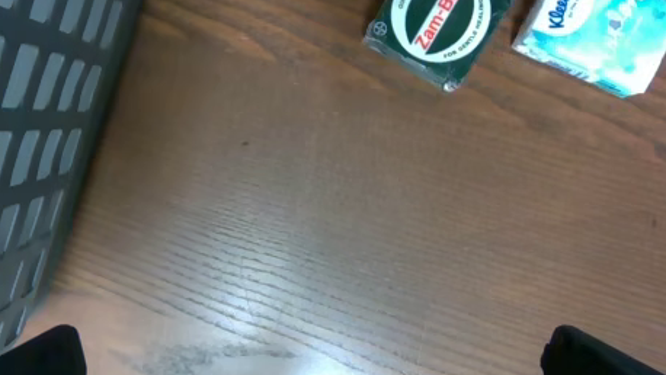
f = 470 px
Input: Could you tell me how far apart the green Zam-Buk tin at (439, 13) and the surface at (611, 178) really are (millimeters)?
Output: ~151 mm
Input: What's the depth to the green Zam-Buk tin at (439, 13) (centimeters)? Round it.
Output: The depth is 27 cm.
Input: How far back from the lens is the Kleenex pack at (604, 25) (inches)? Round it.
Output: Estimated at 10 in.
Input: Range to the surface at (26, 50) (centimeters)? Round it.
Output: Its depth is about 18 cm.
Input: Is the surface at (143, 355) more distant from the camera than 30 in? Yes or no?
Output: no
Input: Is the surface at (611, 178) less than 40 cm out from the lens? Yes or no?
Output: yes
